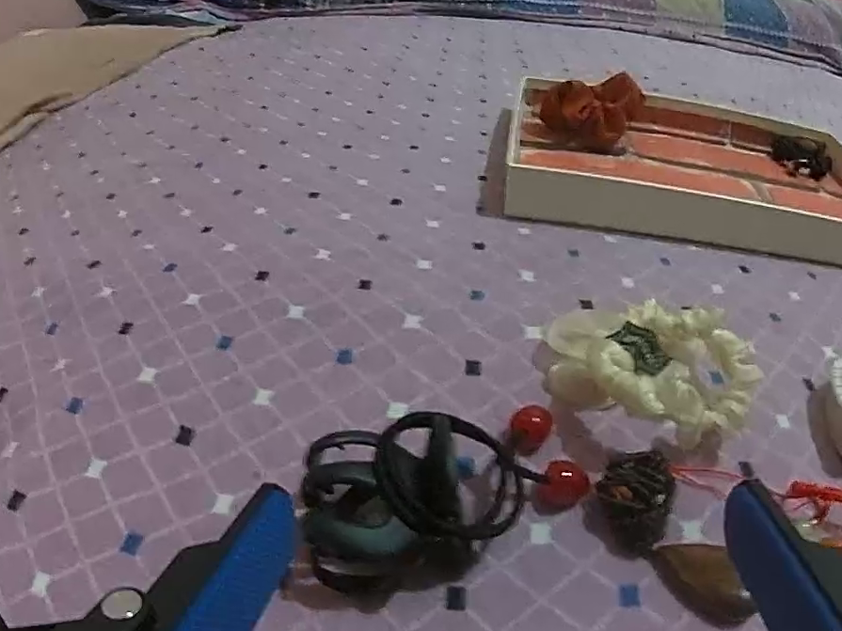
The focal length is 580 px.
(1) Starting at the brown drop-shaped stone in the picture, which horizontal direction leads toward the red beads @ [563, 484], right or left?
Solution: left
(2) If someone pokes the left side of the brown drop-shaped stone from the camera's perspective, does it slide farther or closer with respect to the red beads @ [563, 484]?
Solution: farther
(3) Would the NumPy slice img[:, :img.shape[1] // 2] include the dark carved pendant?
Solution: no
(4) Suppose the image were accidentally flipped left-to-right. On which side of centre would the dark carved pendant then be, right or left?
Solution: left
